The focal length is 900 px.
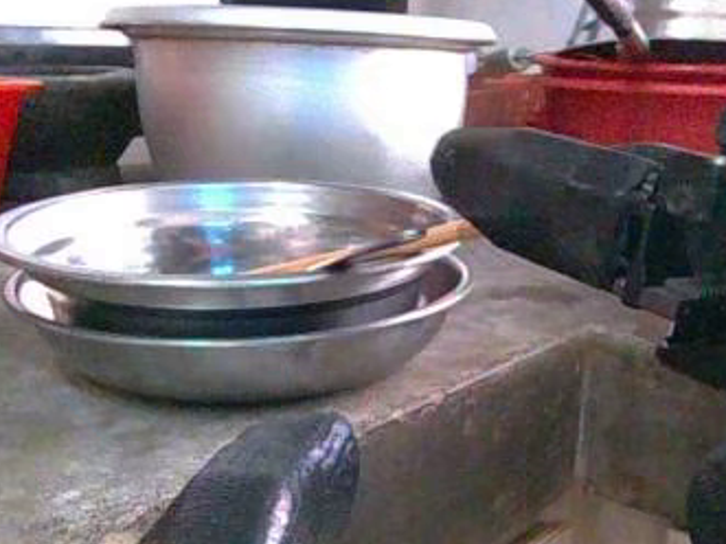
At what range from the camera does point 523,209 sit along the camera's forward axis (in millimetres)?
233

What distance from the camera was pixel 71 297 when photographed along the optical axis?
27.8 cm

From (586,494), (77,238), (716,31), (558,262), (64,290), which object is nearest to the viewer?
(558,262)

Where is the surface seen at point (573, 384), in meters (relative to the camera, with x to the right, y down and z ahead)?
(0.089, 0.048, 0.367)

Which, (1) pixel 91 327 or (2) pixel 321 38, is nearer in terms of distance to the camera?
(1) pixel 91 327

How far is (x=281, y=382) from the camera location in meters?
0.271

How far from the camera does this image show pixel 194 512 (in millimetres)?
75

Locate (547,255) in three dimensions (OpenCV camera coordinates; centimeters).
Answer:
(4.9, -0.4, 23.2)

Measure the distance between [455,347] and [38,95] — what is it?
401 millimetres

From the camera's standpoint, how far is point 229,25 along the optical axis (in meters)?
0.480

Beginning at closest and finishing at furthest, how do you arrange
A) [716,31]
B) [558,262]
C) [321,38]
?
[558,262] < [321,38] < [716,31]

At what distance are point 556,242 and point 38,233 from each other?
0.617ft

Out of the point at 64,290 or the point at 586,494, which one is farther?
the point at 586,494

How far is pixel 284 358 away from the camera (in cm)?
26.1

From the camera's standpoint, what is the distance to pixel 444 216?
333 millimetres

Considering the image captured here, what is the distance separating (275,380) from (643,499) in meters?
0.192

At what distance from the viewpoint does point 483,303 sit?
0.409 meters

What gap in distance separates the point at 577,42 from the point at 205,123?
0.332 m

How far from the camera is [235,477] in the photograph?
8.2 cm

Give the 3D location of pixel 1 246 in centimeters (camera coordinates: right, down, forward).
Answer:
(-10.9, -0.7, 28.4)

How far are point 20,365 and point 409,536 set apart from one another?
150 mm

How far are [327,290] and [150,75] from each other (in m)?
0.319
